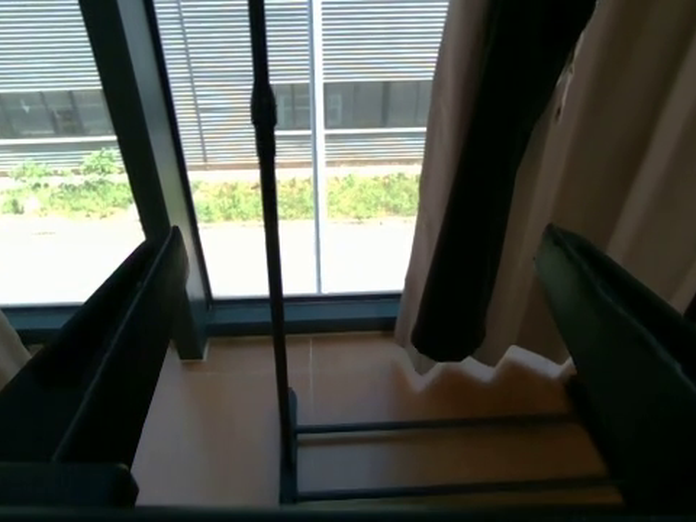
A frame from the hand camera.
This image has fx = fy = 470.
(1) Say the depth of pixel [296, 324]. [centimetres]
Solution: ~141.4 cm.
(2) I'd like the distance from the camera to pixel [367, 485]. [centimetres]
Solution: ~106.7 cm.
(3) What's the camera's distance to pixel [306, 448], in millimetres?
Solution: ~1144 mm.
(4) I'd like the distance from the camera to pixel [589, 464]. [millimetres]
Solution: ~1119 mm.
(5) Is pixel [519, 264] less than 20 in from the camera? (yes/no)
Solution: No.
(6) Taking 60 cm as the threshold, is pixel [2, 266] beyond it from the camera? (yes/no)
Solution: Yes.
